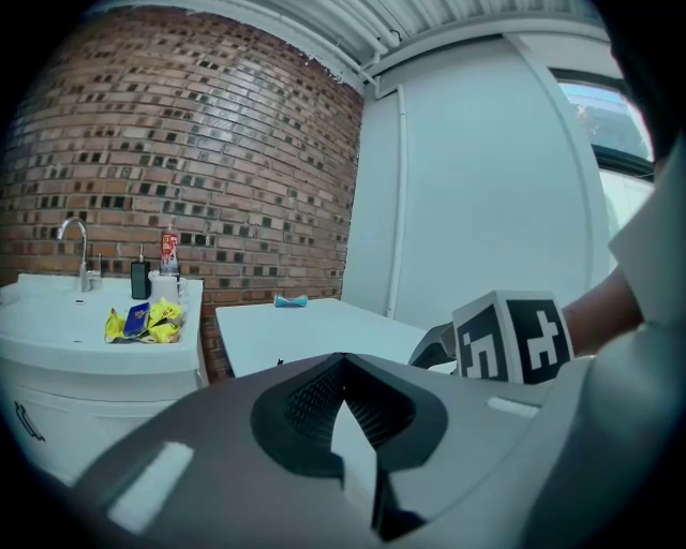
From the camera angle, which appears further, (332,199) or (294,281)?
(332,199)

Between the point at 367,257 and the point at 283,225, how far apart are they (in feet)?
1.728

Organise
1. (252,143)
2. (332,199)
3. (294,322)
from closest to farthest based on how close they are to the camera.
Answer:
1. (294,322)
2. (252,143)
3. (332,199)

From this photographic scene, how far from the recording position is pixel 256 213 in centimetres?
68.7

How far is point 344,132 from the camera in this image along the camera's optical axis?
0.945 metres

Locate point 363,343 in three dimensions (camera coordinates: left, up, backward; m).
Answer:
(-0.062, -0.200, -0.439)

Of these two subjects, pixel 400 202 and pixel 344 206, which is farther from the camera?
pixel 344 206

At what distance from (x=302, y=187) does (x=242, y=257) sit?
1.623 ft

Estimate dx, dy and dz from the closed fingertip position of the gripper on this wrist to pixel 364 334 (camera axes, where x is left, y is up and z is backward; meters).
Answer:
(-0.066, -0.143, -0.395)

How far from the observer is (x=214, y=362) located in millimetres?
624

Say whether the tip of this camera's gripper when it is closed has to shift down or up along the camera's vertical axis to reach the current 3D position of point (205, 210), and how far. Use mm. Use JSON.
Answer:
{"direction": "up", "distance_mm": 317}

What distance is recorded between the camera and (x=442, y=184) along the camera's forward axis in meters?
0.672

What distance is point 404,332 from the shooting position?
541mm

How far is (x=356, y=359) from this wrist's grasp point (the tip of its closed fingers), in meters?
0.013

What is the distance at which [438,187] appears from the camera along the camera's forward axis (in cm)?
68.5

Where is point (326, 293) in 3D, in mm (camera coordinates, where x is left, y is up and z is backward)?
(103, -128, -1050)

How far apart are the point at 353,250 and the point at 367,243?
11.8 cm

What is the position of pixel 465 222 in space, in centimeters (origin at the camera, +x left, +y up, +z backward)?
(-55.6, 23.2, -60.8)

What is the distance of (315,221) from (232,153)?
555 millimetres

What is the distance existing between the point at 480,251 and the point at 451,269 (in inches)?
5.95

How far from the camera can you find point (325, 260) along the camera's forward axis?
1.006 meters

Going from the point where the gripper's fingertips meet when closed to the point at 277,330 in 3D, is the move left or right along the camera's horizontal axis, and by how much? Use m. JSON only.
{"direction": "left", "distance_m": 0.198}

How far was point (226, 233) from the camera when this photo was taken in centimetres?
61.1

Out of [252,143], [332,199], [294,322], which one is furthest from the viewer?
[332,199]

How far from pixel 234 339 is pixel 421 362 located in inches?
16.40

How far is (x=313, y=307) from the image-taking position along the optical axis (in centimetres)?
71.5

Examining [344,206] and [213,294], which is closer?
[213,294]
